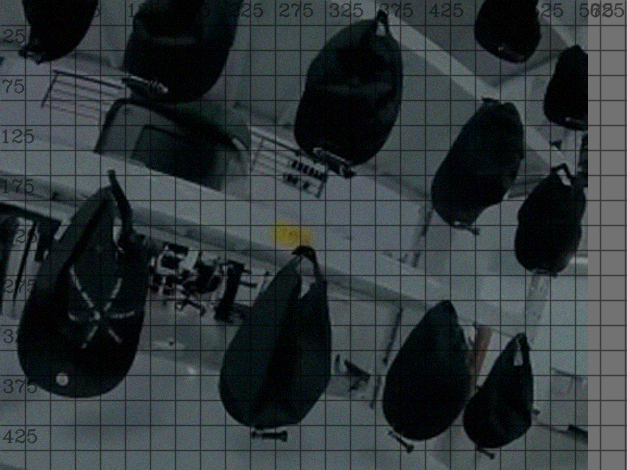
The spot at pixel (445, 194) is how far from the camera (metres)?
0.547 metres

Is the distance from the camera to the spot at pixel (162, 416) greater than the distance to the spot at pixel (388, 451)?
no

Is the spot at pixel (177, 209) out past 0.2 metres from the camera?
yes

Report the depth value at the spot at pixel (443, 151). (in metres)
0.863 metres

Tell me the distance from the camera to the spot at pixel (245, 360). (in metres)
0.394 metres

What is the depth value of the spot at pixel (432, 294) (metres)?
0.527 metres

